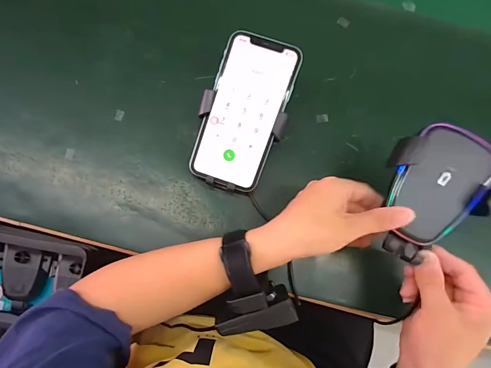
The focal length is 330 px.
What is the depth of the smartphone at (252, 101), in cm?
33.3
